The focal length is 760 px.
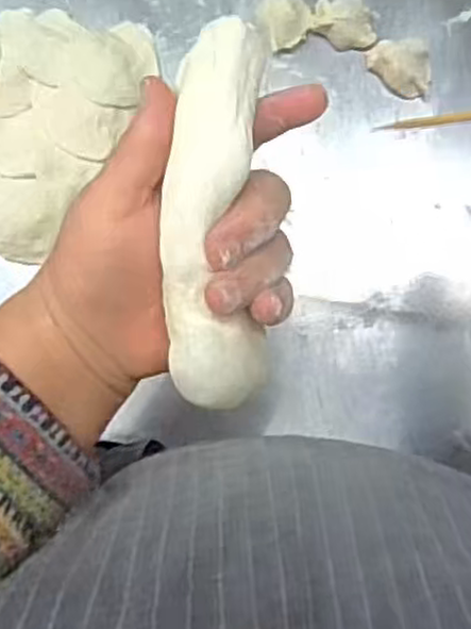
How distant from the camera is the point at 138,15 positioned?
537mm

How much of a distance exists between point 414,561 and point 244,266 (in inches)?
4.52

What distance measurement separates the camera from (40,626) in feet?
0.78

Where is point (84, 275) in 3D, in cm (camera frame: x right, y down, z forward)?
(-5.7, -1.7, 30.1)

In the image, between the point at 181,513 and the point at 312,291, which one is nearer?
the point at 181,513

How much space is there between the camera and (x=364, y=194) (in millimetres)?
531

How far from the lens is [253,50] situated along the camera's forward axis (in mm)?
289

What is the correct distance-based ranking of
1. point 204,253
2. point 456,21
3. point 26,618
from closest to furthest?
point 26,618 → point 204,253 → point 456,21

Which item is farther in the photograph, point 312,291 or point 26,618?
point 312,291

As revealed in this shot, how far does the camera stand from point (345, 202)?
53.1 centimetres

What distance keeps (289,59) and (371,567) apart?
37.6 centimetres

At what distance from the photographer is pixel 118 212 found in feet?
0.97

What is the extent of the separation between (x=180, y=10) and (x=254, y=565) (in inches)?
16.09

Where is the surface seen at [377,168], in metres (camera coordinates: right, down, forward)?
(0.101, -0.103, 0.529)

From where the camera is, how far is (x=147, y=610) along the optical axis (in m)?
0.24

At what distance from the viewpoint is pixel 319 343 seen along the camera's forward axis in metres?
0.52

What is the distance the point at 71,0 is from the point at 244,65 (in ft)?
1.02

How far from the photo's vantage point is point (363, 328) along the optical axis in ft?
1.72

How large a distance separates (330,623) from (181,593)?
45mm

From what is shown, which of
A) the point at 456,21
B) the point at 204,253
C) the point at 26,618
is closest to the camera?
the point at 26,618

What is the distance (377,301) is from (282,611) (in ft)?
1.01

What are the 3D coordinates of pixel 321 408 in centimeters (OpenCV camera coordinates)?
(5.7, 5.8, 51.7)
